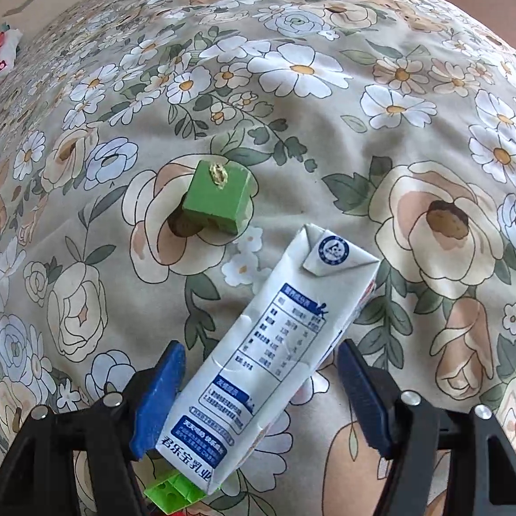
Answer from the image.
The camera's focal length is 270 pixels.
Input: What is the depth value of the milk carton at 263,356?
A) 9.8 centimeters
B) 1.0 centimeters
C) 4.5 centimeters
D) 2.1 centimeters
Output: A
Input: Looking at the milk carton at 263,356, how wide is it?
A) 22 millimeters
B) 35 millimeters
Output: B
